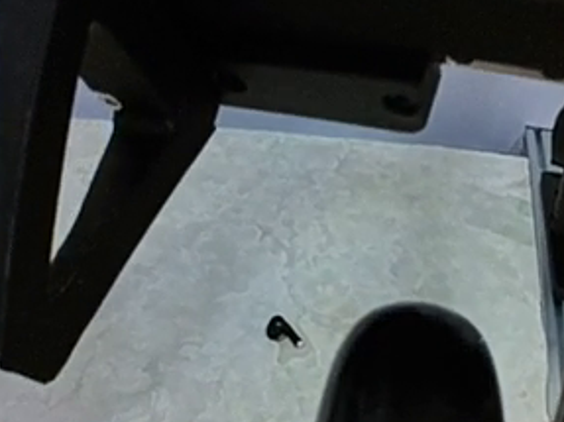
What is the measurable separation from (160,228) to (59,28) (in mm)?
542

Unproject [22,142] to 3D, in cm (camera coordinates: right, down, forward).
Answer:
(-4.1, -1.1, 10.1)

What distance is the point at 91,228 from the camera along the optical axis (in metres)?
0.127

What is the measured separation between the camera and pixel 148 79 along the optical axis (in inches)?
5.04

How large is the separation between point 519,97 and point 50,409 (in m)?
0.608

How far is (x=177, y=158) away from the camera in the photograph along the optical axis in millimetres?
144

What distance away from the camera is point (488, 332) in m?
0.498

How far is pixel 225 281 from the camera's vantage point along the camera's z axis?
568 millimetres

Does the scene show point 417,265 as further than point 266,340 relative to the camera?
Yes

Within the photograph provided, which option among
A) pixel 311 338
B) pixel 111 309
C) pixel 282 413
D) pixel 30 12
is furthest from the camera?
pixel 111 309

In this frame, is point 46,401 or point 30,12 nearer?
point 30,12

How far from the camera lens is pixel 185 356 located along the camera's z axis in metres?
0.496

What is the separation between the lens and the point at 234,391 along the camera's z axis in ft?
1.528

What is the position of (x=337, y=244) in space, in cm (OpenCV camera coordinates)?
(5.0, 3.0, 60.2)

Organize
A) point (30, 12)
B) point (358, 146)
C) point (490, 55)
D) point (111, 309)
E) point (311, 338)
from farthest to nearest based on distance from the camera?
point (358, 146) → point (111, 309) → point (311, 338) → point (490, 55) → point (30, 12)

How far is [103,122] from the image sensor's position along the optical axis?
83.4 cm

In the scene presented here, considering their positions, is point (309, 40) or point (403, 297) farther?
point (403, 297)

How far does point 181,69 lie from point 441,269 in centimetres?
46.1

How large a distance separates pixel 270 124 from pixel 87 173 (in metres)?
0.224

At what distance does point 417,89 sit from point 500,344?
1.326 ft

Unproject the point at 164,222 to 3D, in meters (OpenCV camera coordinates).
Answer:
(-0.114, 0.011, 0.644)

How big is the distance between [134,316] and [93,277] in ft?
1.398

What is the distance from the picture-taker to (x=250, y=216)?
2.116 ft
